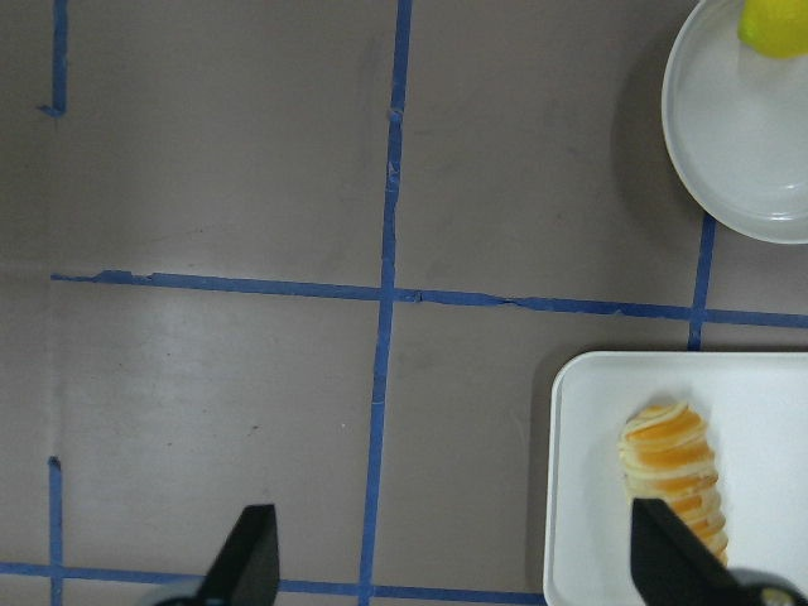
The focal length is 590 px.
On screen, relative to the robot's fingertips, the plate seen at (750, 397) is higher.
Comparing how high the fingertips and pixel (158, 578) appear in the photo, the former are higher.
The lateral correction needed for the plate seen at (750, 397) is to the right.
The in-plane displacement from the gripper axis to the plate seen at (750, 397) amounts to 254 millimetres right and 48 millimetres down.
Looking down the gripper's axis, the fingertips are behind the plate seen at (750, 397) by 292 millimetres.
